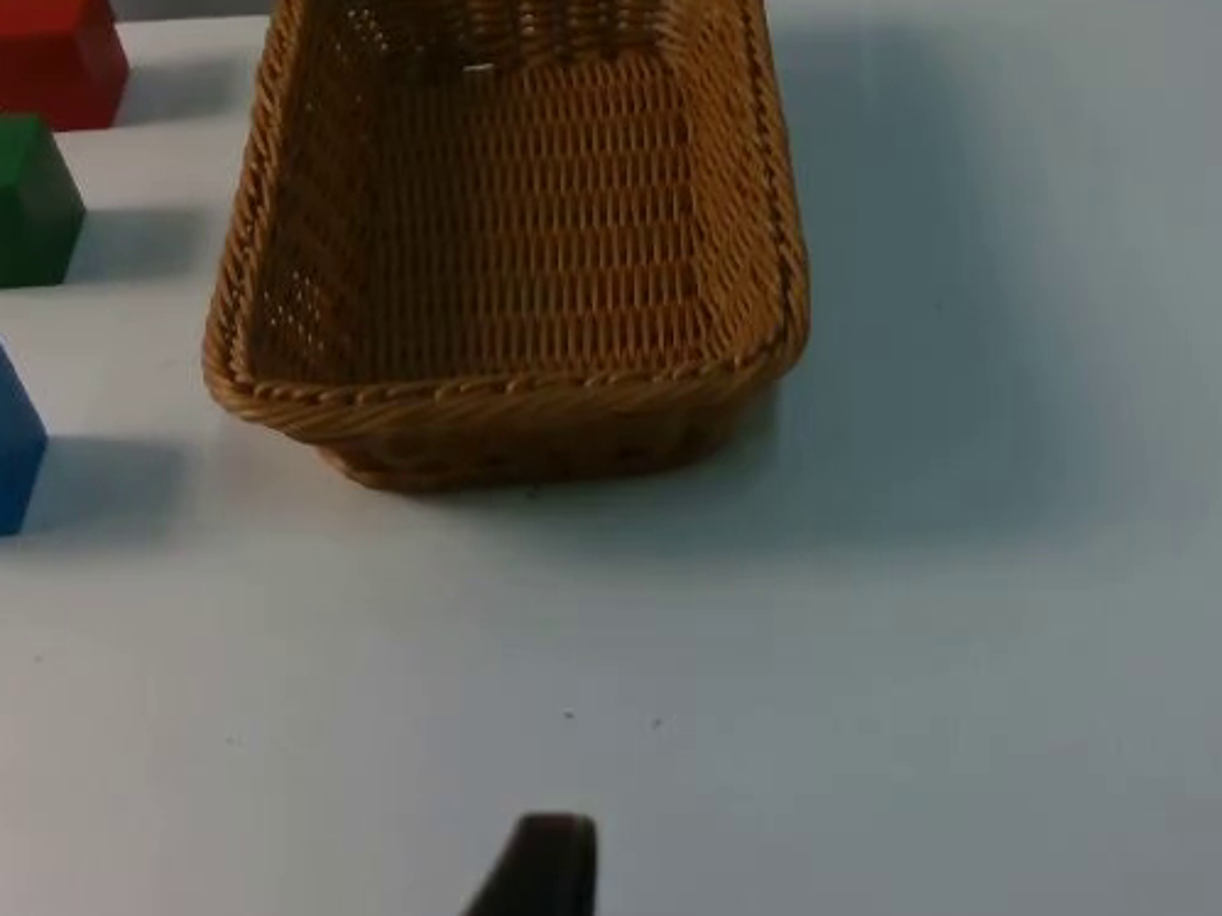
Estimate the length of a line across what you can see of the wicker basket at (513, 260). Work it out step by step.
Actual size ≈ 19.5 cm
Opposite edges: (233, 218), (790, 180)
Size in pixels = sqrt((790 - 233)^2 + (218 - 180)^2) = 558 px
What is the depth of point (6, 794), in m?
0.454
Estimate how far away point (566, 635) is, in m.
0.480
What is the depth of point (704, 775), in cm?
44.3
